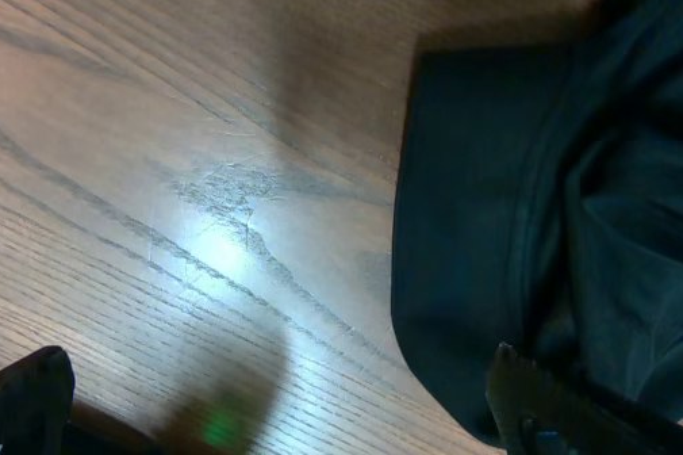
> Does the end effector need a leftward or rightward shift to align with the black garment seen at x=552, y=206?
right
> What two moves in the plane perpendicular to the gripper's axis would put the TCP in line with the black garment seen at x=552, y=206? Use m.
right 0.136; down 0.021
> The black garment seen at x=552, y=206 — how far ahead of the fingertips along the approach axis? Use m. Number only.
0.126
